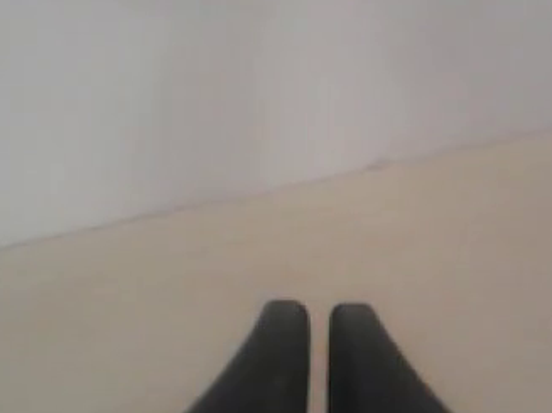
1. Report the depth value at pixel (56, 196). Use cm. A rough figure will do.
55 cm
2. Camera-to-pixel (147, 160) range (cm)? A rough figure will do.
56 cm
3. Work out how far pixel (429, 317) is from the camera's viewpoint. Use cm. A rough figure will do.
51 cm
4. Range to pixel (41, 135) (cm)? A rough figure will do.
52 cm
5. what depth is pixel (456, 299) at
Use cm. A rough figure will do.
52 cm
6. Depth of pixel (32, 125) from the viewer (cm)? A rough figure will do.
51 cm
